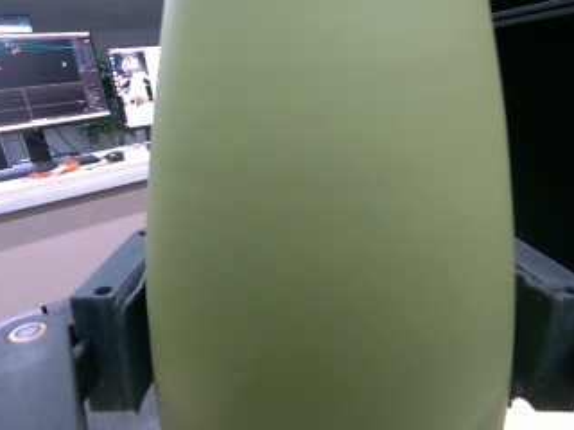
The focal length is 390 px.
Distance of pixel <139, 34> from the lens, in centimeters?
361 cm
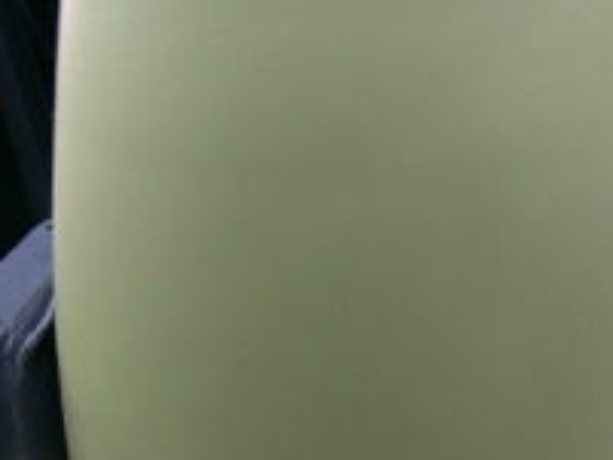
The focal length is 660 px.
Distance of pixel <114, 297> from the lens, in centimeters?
6 cm
